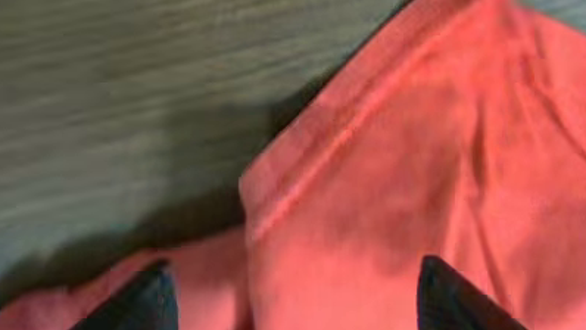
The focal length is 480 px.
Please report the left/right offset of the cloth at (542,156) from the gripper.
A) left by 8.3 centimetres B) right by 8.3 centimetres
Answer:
B
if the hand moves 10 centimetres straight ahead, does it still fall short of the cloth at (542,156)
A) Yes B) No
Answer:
B
